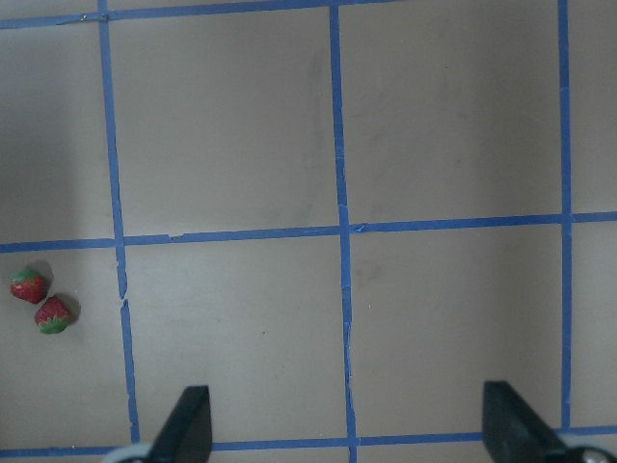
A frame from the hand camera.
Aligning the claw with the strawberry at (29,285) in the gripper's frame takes 31 cm to the left and 3 cm down.
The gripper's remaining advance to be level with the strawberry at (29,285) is 30 cm.
